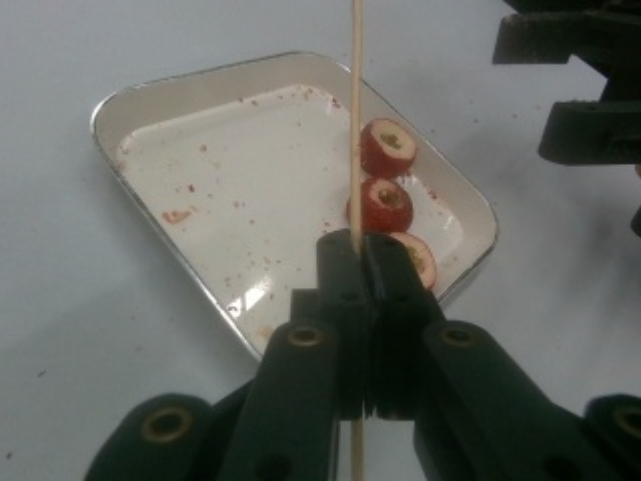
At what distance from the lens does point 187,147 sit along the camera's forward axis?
0.643 feet

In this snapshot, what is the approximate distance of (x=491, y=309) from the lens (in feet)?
0.683

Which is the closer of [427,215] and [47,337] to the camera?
[47,337]

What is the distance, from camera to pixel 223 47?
253 millimetres

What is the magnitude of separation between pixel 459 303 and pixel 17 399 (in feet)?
0.568

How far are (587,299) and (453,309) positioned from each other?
0.304 ft

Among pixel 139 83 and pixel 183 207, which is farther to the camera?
pixel 139 83

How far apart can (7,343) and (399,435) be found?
13.3cm

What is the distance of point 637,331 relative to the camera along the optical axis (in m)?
0.236

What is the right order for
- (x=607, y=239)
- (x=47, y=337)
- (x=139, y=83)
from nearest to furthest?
(x=47, y=337), (x=139, y=83), (x=607, y=239)

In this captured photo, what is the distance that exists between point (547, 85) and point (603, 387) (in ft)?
0.912

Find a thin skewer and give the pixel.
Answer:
(355, 121)

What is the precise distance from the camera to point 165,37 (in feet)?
0.787

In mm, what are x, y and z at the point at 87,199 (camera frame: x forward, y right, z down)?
(167, -91, -16)

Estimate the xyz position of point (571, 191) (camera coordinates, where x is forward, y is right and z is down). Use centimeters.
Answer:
(29.5, 17.0, -3.3)

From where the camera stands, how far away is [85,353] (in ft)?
0.449

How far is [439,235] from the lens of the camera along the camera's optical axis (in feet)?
0.724

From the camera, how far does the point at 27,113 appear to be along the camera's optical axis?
7.09 inches
